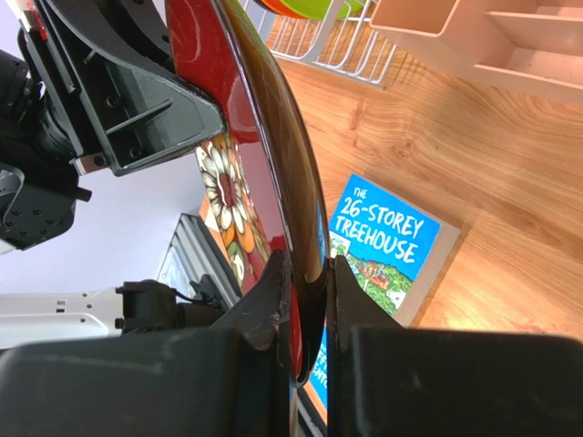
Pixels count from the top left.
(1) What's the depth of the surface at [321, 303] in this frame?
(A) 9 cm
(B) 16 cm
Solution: A
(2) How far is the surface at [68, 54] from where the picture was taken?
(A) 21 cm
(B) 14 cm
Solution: A
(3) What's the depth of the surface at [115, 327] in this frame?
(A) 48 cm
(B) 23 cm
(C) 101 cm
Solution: A
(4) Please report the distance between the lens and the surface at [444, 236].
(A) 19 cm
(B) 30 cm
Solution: B
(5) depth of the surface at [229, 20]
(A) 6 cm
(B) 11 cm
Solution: B
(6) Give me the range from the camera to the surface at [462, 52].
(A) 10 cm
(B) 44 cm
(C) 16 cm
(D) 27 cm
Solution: D
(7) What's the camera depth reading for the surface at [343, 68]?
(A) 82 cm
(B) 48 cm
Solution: B
